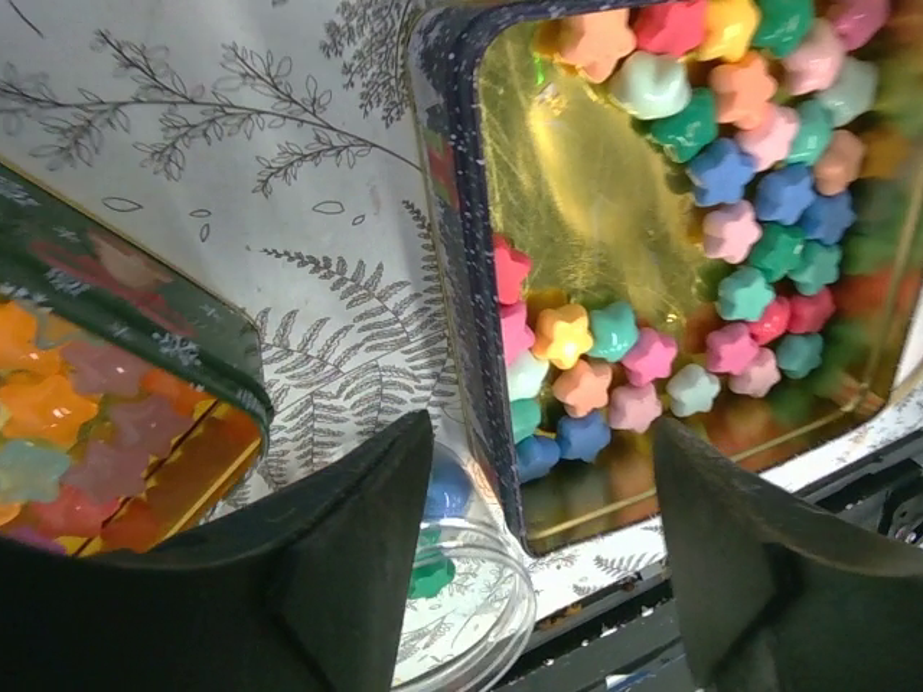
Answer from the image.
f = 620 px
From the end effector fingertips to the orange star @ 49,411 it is 135 mm.
